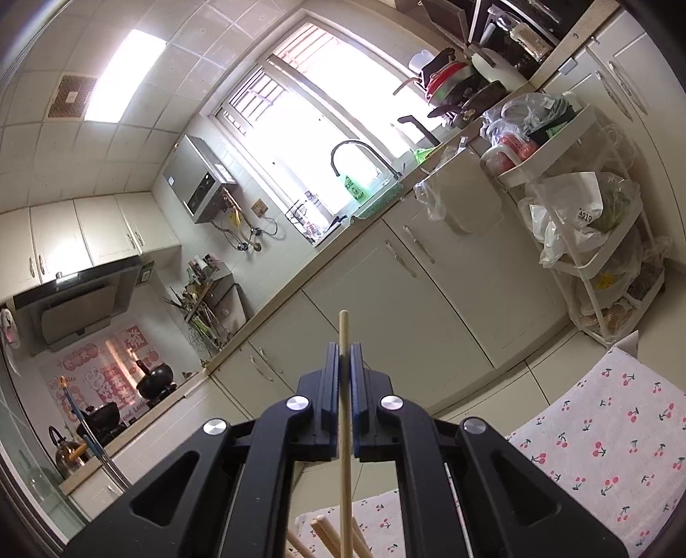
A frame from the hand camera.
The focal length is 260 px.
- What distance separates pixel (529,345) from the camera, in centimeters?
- The depth is 76.5 centimeters.
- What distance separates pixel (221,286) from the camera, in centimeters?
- The depth is 162.0 centimeters.
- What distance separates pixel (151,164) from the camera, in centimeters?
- The depth is 148.7 centimeters.
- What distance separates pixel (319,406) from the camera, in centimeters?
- The depth is 8.2 centimeters.
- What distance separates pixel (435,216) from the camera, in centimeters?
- The depth is 70.4 centimeters.
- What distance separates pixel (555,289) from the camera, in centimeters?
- The depth is 67.5 centimeters.
